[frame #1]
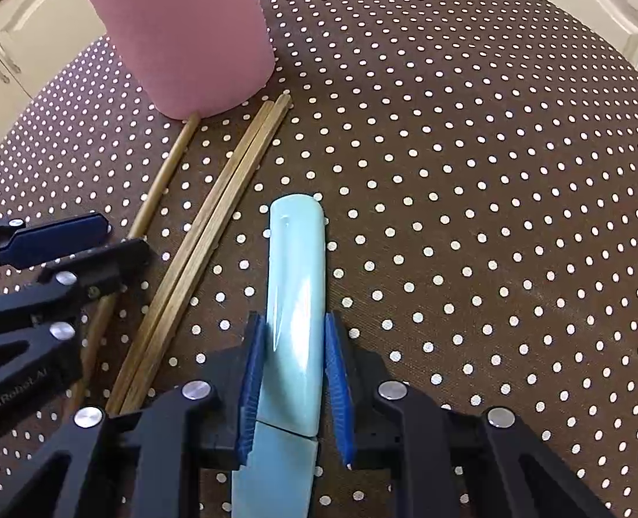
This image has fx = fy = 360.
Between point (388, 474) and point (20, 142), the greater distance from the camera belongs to point (20, 142).
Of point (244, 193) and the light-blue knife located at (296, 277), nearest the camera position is the light-blue knife located at (296, 277).
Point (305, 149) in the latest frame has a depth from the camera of 16.4 centimeters.
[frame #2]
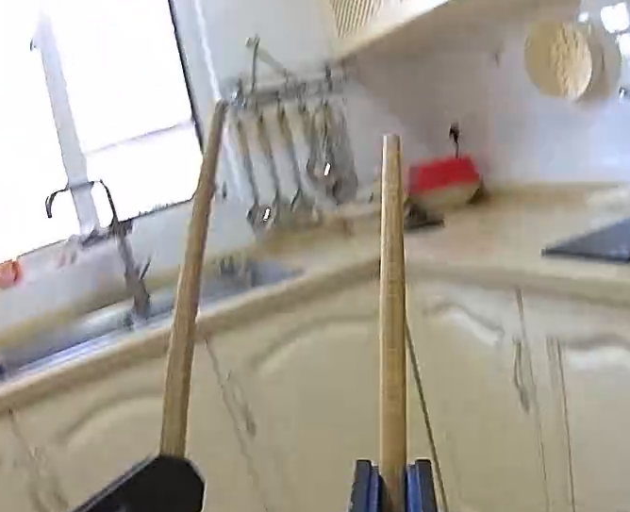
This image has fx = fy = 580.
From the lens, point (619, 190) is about 129.0 centimeters away.
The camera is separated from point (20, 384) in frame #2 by 100.1 centimeters.
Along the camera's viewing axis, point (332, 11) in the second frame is 174.3 centimeters out.
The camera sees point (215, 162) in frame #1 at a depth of 16.8 centimeters.
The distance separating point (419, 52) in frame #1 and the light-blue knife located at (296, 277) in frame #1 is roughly 15.7 centimeters.
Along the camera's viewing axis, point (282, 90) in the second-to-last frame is 18.3 centimeters out.
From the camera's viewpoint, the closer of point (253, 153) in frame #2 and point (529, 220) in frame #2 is point (529, 220) in frame #2.
